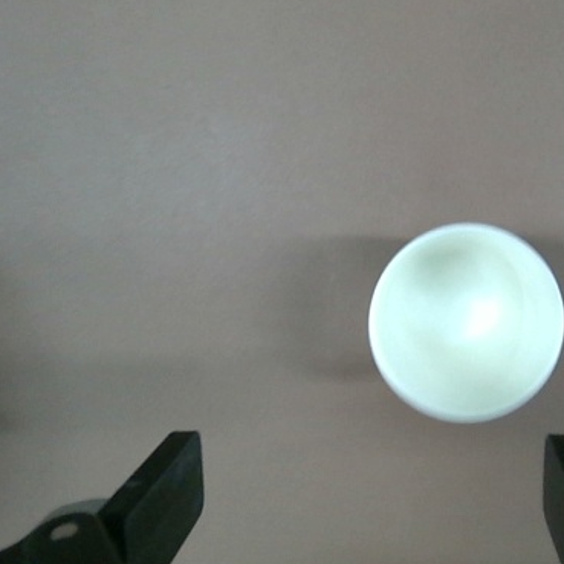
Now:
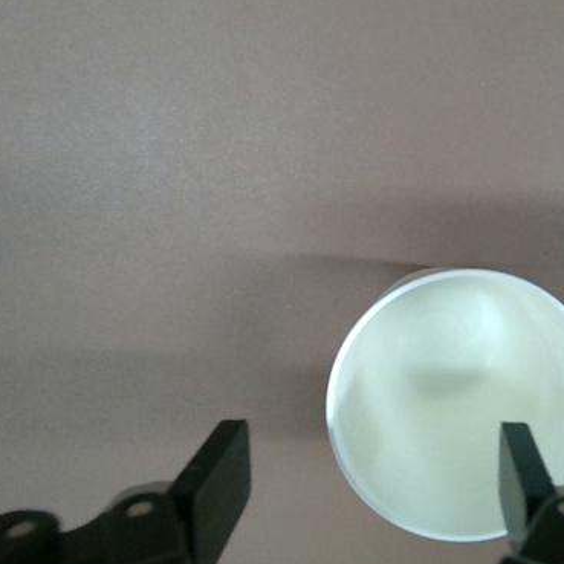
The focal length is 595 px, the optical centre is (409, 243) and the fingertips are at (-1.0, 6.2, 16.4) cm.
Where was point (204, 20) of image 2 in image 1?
[264, 63]
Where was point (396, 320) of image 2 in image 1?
[413, 282]
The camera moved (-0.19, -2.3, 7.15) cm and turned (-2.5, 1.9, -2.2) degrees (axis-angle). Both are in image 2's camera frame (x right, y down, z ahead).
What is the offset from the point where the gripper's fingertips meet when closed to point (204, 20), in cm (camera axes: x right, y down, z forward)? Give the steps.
In image 1: (264, 63)
Lens distortion: small
With the camera's turn undone = (264, 63) rotated by (2.5, -1.9, 2.2) degrees = (248, 27)
Disparity in x = 248 - 204 = 44 px
Pixels from centre = 248 - 409 = -161 px
Depth = (focal length * move right - pixels from centre * move ahead) / disparity = (595 * (-0.19) - (-161) * 7.15) / 44 = (-113.05 - (-1151.15)) / 44 = 1038.1 / 44 = 23.6 cm
Right of the camera = (x - centre x) * depth / focal length = (204 - 409) * 23.6 / 595 = -8.1 cm
Down from the camera = (y - centre y) * depth / focal length = (20 - 243) * 23.6 / 595 = -8.8 cm
From the fingertips = (right, down, depth) - fingertips = (-8.1, -8.8, 23.6) - (-1.0, 6.2, 16.4) = (-7.1, -15.0, 7.2) cm
Is that point where the fingertips would close? no
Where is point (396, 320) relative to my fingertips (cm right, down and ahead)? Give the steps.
In image 1: (413, 282)
Lens distortion: small
With the camera's turn undone = (413, 282) rotated by (2.5, -1.9, 2.2) degrees = (392, 256)
Disparity in y = 256 - 320 = -64 px
Pixels from centre = 256 - 243 = 13 px
Depth = (focal length * move down - pixels from centre * move ahead) / disparity = (595 * (-2.3) - 13 * 7.15) / (-64) = (-1368.5 - 92.95) / (-64) = -1461.45 / (-64) = 22.8 cm
Right of the camera = (x - centre x) * depth / focal length = (396 - 409) * 22.8 / 595 = -0.5 cm
Down from the camera = (y - centre y) * depth / focal length = (320 - 243) * 22.8 / 595 = 3.0 cm
From the fingertips = (right, down, depth) - fingertips = (-0.5, 3.0, 22.8) - (-1.0, 6.2, 16.4) = (0.5, -3.2, 6.4) cm
Is that point where the fingertips would close? no
